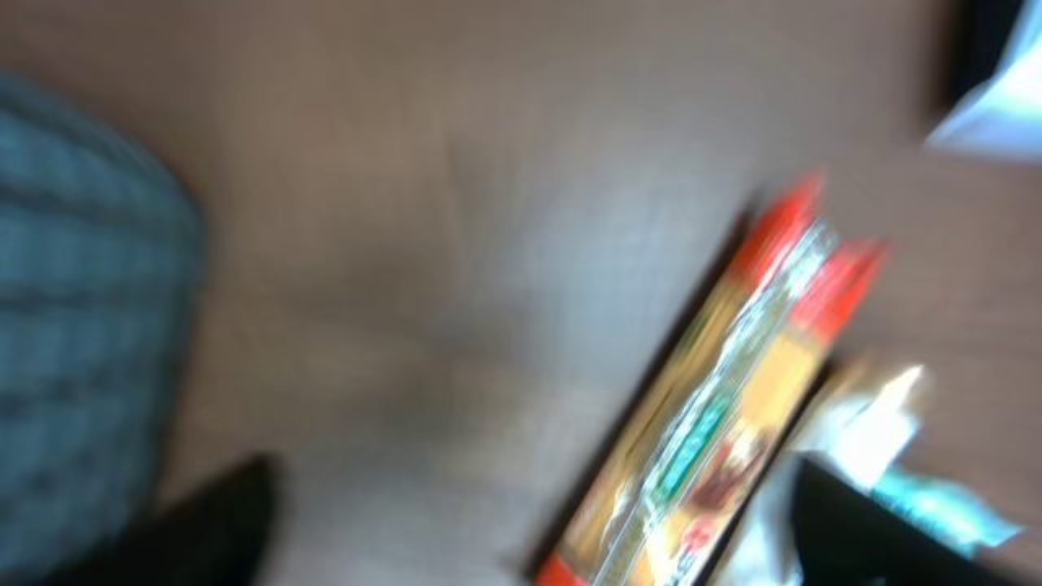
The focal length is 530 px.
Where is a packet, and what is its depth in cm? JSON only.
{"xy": [696, 441], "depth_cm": 28.8}
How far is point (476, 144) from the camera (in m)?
0.313
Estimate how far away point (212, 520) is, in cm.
7.2
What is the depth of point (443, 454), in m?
0.321
